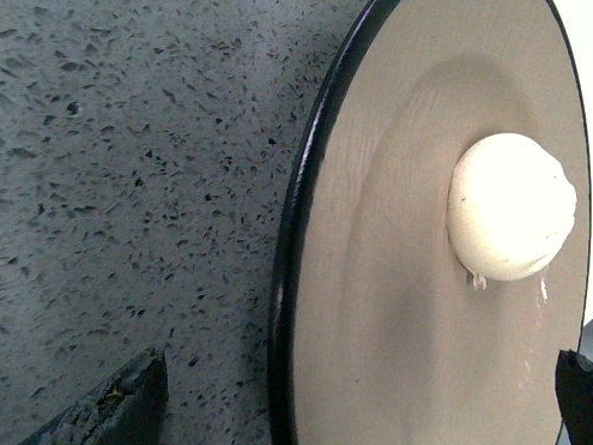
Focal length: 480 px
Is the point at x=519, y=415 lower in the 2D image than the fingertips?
yes
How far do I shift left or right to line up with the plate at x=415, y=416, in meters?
right 0.031 meters
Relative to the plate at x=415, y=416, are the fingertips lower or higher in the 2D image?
higher
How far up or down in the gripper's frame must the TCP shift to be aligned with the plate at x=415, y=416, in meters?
down 0.076 meters
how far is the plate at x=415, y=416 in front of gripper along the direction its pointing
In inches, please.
2.1 inches
